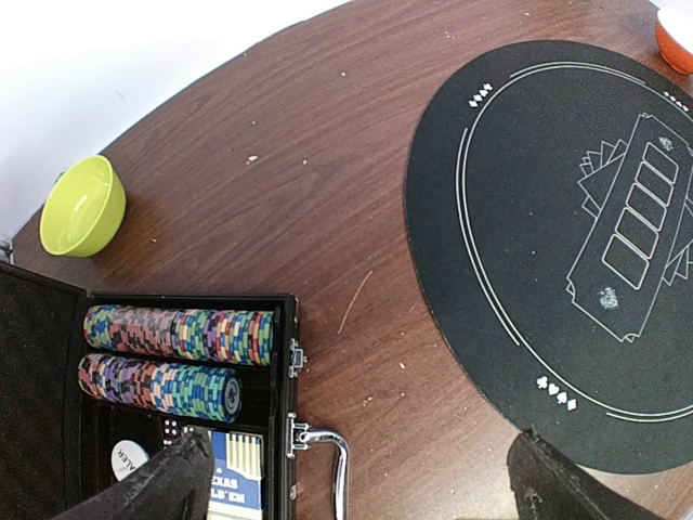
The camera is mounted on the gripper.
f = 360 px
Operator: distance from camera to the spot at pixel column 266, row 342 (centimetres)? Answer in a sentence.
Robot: That's 23.4 cm.
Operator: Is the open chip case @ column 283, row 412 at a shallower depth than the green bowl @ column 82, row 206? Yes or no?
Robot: yes
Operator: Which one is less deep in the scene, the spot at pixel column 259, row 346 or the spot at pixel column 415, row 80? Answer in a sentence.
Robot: The spot at pixel column 259, row 346 is the nearer one.
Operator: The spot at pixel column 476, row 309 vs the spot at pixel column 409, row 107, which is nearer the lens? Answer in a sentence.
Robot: I'd say the spot at pixel column 476, row 309.
